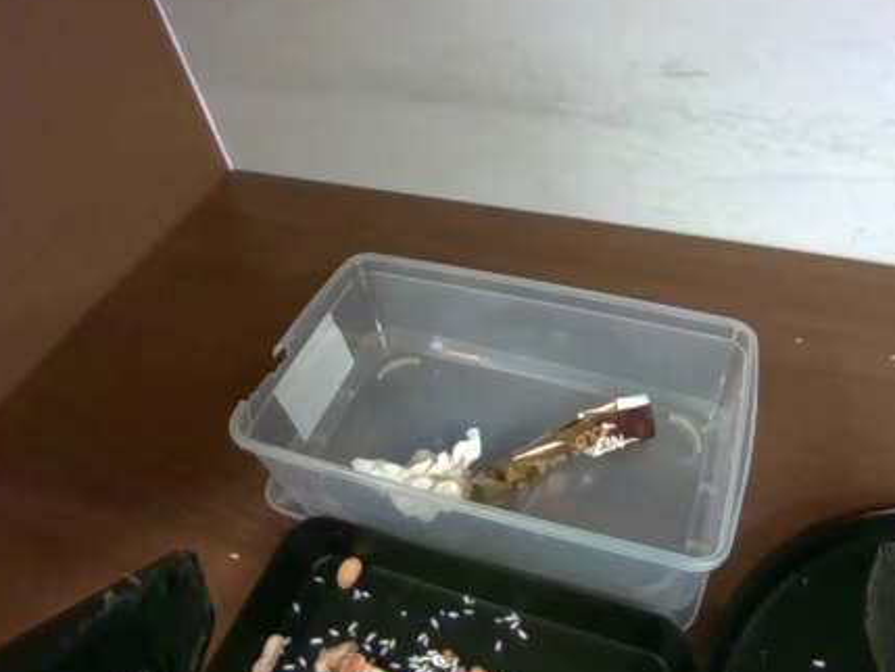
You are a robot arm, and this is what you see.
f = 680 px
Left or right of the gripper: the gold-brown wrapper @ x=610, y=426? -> Right
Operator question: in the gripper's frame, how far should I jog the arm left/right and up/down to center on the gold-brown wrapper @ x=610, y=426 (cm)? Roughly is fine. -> 5 centimetres to the right; 20 centimetres down
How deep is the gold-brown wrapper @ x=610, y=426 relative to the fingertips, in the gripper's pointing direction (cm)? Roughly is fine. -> 35 centimetres
